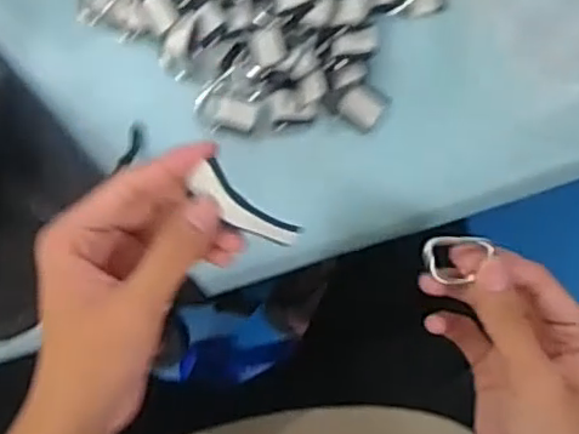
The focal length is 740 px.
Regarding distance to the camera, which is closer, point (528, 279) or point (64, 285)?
point (64, 285)

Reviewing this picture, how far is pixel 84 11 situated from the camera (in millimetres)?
527

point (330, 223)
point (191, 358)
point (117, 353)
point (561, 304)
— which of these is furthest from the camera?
point (191, 358)

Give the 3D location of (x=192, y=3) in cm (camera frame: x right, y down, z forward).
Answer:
(-6.5, -14.4, 49.2)

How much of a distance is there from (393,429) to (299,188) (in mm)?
217

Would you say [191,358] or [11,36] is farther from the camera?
[191,358]

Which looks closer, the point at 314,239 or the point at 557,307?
the point at 557,307

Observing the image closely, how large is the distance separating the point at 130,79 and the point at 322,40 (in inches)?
5.56

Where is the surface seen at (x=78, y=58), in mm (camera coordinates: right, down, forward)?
(-154, -115, 528)

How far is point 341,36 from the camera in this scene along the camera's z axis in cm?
48.2

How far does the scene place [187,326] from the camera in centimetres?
123.3

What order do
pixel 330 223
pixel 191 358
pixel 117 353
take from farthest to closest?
pixel 191 358, pixel 330 223, pixel 117 353

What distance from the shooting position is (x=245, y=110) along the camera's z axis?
0.499m

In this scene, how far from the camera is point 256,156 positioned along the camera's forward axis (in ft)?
1.644

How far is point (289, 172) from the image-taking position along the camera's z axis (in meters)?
0.500

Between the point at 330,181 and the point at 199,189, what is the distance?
161 millimetres

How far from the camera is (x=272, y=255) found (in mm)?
500

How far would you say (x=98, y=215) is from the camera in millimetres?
356

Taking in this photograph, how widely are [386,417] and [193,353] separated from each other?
0.652 meters

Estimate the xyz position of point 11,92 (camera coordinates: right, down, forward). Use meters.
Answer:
(-0.197, -0.088, 0.512)

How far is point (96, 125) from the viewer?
1.680ft

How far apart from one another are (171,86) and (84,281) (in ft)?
0.704

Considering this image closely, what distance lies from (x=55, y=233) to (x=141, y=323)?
62mm
